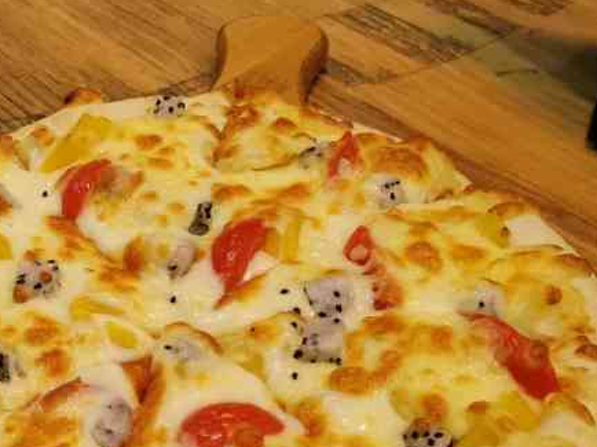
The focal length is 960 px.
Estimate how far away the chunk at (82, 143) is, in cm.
36.6
